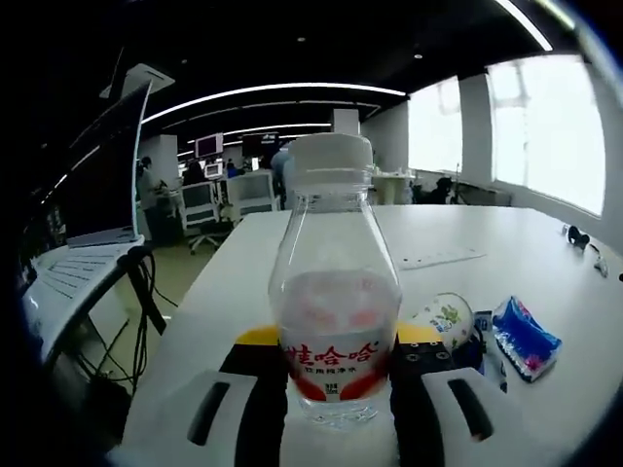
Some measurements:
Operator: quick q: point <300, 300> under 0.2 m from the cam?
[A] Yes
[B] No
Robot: [A] Yes
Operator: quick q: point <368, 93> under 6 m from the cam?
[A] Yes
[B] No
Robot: [A] Yes
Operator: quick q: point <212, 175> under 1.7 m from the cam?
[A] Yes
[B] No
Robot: [B] No
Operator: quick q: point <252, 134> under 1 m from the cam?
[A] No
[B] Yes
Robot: [A] No
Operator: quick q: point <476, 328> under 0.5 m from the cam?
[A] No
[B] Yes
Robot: [B] Yes
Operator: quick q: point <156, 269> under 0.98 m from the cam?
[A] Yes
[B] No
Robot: [B] No
